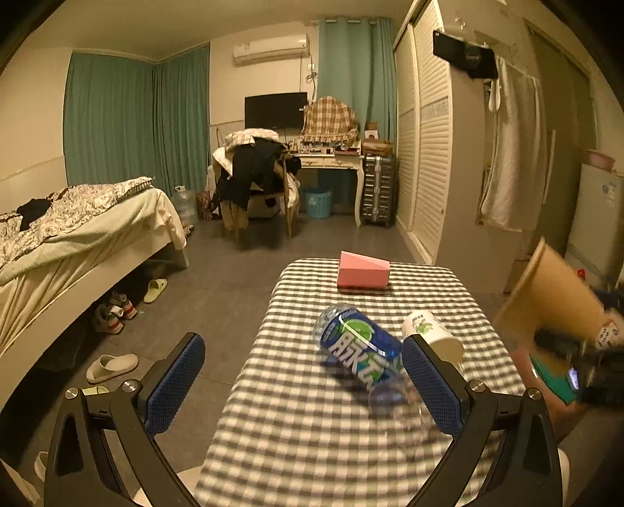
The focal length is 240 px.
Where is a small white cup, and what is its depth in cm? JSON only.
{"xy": [433, 335], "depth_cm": 23.1}
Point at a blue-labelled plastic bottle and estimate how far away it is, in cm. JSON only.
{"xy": [359, 347], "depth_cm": 23.5}
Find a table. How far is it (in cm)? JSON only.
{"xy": [296, 437], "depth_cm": 19.6}
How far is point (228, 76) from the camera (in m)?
2.149
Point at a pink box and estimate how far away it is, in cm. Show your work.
Pixel: (363, 271)
Edge pixels: (361, 289), (366, 256)
Size in pixels = √((366 − 361)² + (289 − 256)²) = 33 px
Real size ≈ 6.0 cm
Distance from the camera = focal length × real size / size in pixels = 240 × 6.0 / 33 = 43.6 cm
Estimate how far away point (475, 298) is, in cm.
118.3
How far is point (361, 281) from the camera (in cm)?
42.5
